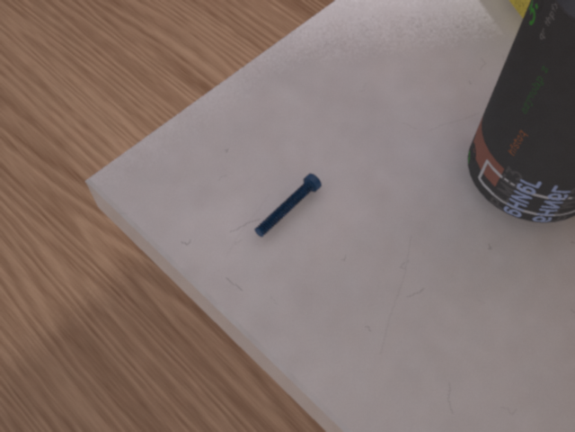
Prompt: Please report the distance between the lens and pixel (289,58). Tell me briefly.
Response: Pixel (289,58) is at a depth of 366 millimetres.

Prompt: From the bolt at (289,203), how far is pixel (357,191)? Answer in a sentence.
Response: The 3D distance between the bolt at (289,203) and pixel (357,191) comes to 37 millimetres.

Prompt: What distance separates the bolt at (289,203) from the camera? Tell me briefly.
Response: The camera depth at the bolt at (289,203) is 306 millimetres.

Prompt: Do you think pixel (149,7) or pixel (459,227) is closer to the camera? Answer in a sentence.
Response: Comparing pixel (149,7) and pixel (459,227), the smaller distance from the camera belongs to pixel (459,227).

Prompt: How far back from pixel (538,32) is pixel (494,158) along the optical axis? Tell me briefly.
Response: Depth-wise, pixel (494,158) exceeds pixel (538,32) by 56 millimetres.

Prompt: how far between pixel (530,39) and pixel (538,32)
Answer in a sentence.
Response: The segment joining pixel (530,39) and pixel (538,32) has a length of 6 millimetres.

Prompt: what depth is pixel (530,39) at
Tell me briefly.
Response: Looking through the camera, pixel (530,39) is about 239 millimetres away.

